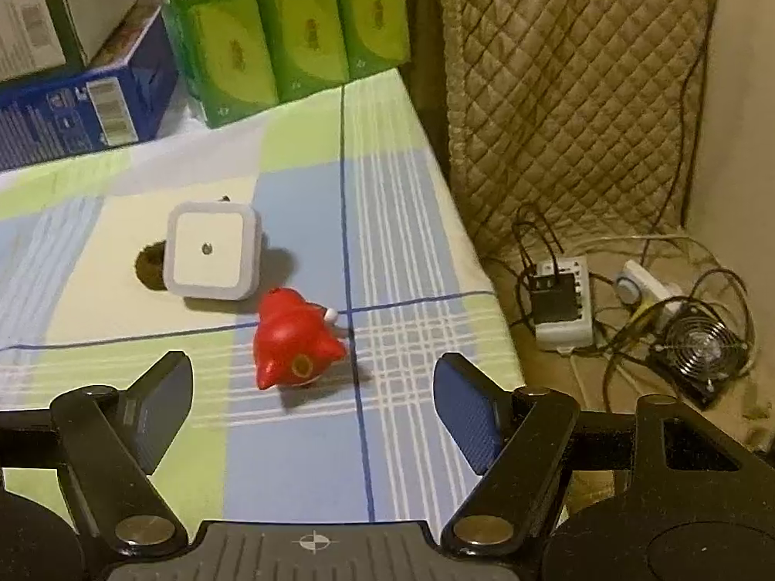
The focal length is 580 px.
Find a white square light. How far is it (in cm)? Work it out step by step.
Location: (211, 260)
Edge pixels: (209, 300), (217, 201)
Apparent size = sqrt((217 - 209)^2 + (300 - 201)^2) = 99 px
Real size ≈ 6.7 cm
Distance from the camera = focal length * real size / apparent size = 580 * 6.7 / 99 = 39.3 cm
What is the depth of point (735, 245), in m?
0.686
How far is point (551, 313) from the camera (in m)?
0.678
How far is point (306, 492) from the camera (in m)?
0.275
